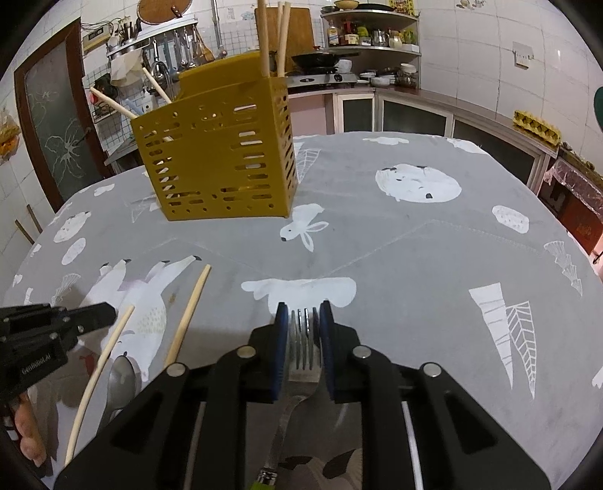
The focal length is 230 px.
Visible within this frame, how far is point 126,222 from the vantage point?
256 mm

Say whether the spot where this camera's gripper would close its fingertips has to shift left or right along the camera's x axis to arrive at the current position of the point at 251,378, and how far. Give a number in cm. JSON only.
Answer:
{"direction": "left", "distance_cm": 1.8}

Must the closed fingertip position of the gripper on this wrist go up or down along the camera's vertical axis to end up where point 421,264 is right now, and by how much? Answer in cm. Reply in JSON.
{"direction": "up", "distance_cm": 2.4}

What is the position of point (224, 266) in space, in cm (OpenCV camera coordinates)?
(-6.4, 1.5, 18.2)

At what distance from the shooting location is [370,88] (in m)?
1.130

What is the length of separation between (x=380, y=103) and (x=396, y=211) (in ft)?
4.424

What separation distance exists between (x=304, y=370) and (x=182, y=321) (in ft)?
0.300

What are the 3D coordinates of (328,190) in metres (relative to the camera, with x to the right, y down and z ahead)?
(0.028, -0.062, 0.247)

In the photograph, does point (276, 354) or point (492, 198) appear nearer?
point (276, 354)

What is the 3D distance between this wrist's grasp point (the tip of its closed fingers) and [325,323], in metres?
0.030

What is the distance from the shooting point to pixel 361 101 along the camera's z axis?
1170mm

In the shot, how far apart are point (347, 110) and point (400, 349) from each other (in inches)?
54.49

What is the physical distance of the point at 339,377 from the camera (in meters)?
0.068

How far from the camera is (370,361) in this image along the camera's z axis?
2.82 inches

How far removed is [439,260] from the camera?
163 millimetres

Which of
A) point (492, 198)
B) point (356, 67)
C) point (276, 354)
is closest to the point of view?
point (276, 354)

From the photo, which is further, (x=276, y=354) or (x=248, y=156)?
(x=248, y=156)

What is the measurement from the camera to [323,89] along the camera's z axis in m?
1.036

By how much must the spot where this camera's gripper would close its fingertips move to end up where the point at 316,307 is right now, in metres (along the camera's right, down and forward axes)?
(0.008, 0.002, 0.019)

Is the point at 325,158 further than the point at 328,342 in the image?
Yes

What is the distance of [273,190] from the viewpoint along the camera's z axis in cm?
20.6

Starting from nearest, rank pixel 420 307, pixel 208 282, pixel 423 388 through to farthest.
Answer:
pixel 423 388 → pixel 420 307 → pixel 208 282

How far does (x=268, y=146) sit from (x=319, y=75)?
1.231 meters

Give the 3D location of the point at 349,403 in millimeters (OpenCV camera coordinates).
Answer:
(25, 82, 101)

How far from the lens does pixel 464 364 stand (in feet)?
0.333

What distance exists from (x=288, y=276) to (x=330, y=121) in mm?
1291

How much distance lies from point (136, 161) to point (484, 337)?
4.309 ft
